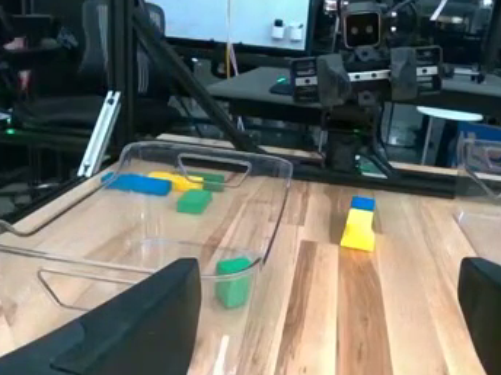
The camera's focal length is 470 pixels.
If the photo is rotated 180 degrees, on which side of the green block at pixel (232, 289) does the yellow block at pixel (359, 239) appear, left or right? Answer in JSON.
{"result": "left"}
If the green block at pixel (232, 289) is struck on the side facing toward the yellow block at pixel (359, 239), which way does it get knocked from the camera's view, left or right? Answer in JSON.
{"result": "left"}
